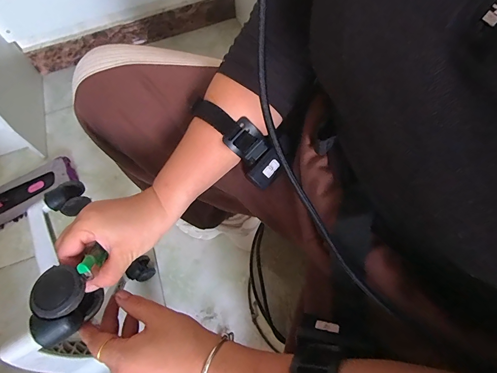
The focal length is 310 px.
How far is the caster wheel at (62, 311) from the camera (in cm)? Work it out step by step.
Edge pixels: (82, 276), (33, 339)
Real span ≈ 7.5 cm
Span in the image = √((82 - 33)² + (339 - 276)²) = 80 px
Depth = focal length × real span / span in the image = 310 × 7.5 / 80 = 29.1 cm
